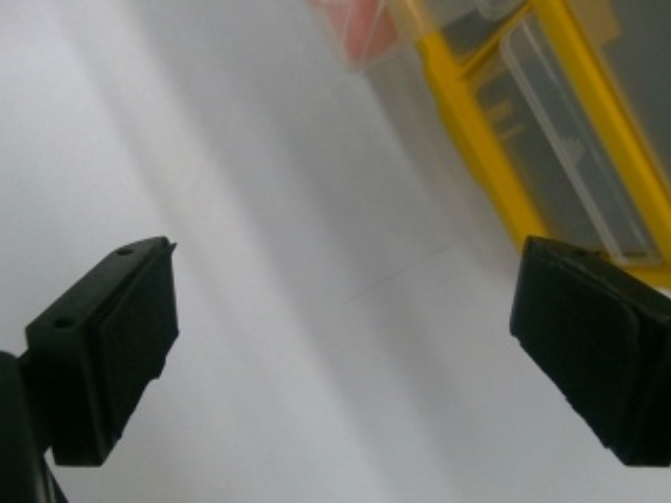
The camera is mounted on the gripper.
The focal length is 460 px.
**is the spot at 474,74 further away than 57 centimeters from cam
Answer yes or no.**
no

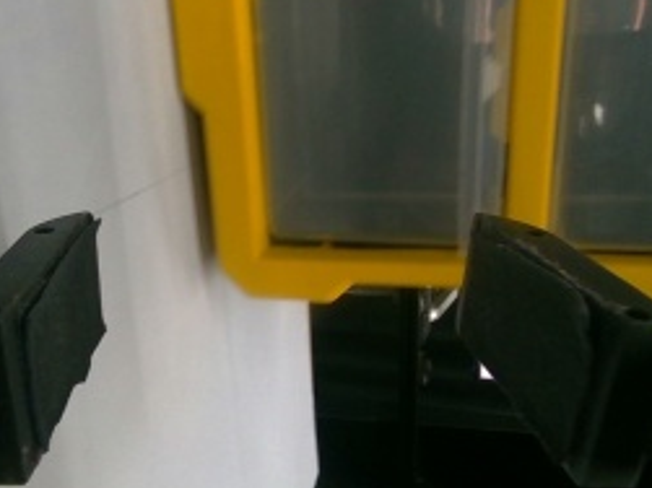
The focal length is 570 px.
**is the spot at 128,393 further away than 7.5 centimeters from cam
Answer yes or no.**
yes

